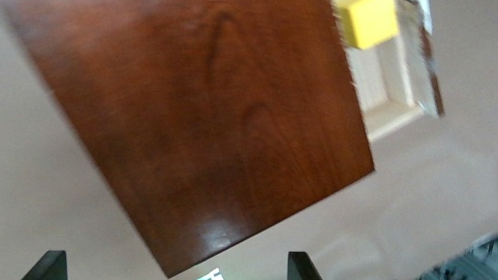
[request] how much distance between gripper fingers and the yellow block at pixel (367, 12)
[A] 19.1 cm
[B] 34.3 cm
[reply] B
